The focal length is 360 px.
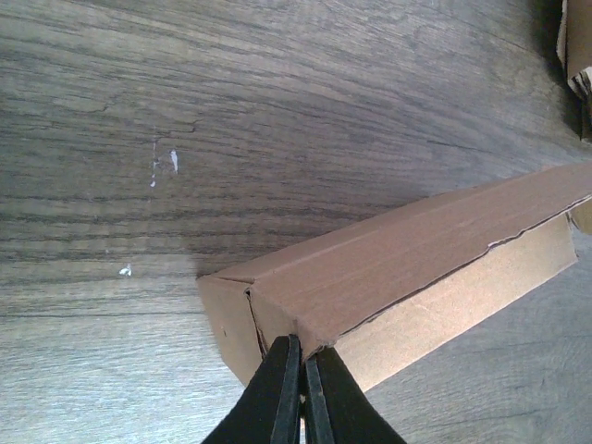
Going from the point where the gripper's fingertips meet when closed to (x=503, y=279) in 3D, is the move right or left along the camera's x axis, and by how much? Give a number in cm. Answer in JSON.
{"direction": "right", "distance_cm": 8.7}

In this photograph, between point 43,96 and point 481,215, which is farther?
point 43,96

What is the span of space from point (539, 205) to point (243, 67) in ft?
0.574

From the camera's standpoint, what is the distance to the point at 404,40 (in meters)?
0.278

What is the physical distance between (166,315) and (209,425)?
65 millimetres

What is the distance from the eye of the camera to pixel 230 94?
0.215 metres

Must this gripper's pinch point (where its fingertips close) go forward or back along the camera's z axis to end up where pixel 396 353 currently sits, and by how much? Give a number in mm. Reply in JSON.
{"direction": "forward", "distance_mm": 39}

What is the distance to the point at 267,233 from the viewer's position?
0.219 metres

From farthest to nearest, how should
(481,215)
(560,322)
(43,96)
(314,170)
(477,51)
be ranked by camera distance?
1. (560,322)
2. (477,51)
3. (314,170)
4. (43,96)
5. (481,215)

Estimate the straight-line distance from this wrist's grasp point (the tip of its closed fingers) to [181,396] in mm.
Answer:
128

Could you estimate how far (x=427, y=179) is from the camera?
278 millimetres

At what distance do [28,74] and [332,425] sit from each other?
20.7cm

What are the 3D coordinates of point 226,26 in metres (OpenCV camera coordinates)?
(-0.044, -0.120, 0.217)

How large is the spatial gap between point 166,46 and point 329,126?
0.109 metres

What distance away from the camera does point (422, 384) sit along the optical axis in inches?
10.27

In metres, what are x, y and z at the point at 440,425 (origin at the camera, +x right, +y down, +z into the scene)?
(0.104, 0.149, 0.266)

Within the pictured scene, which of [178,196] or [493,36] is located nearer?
[178,196]

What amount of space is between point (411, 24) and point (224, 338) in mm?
268

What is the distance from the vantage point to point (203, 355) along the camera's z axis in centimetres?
19.8

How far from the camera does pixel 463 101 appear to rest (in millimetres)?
302

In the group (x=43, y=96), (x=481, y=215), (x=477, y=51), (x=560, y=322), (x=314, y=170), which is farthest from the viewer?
(x=560, y=322)

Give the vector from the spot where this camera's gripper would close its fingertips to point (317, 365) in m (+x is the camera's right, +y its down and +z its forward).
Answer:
(0.003, -0.006, -0.022)

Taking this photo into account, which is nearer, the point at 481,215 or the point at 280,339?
the point at 280,339

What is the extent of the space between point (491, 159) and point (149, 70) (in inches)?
10.82

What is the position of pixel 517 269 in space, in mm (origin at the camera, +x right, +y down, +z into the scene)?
(96, 20, 159)

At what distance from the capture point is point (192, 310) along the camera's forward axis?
197mm

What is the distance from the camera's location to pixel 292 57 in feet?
0.771
